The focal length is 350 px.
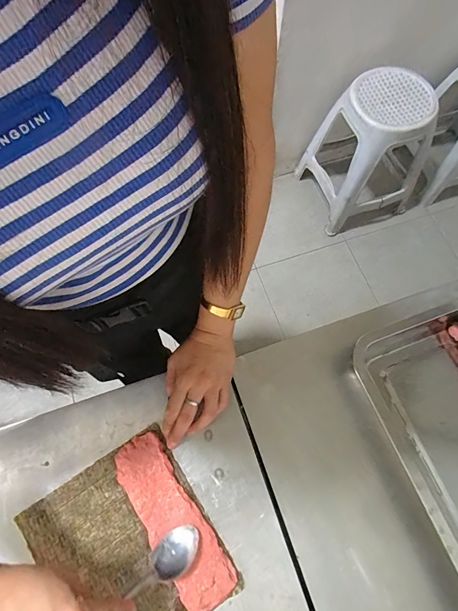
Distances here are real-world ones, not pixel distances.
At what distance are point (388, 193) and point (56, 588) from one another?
4.914ft

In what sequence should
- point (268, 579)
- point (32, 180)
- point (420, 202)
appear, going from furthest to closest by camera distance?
point (420, 202) → point (268, 579) → point (32, 180)

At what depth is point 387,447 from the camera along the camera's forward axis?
18.04 inches

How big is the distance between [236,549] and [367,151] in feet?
3.629

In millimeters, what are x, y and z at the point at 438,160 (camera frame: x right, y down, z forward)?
(782, -541, 1289)

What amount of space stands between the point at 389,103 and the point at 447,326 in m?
0.913

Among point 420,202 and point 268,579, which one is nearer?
point 268,579

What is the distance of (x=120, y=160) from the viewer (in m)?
0.174

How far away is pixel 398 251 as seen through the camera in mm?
1464

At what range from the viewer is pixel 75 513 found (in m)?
0.403

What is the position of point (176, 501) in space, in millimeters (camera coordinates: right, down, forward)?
(-60, 225, 398)

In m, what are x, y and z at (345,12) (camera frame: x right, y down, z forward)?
(0.467, -1.173, 1.384)

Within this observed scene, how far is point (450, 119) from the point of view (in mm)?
1468

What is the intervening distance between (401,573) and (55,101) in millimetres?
531

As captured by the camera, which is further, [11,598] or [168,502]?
[168,502]

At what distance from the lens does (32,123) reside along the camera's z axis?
15.0 centimetres

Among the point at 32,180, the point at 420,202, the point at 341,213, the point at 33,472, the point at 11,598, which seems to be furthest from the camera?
the point at 420,202

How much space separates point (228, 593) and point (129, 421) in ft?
0.709

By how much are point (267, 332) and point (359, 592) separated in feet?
3.136

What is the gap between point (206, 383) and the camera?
0.414m

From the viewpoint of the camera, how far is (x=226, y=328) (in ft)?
1.457

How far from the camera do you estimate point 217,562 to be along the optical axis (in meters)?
0.377

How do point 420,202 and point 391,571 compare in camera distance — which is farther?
point 420,202
